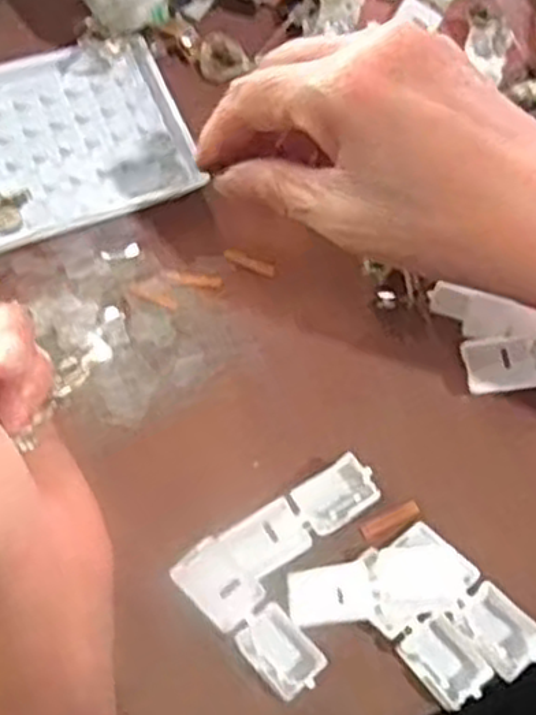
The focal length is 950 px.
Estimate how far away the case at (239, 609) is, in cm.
31.0
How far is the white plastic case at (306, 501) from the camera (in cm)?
32.4
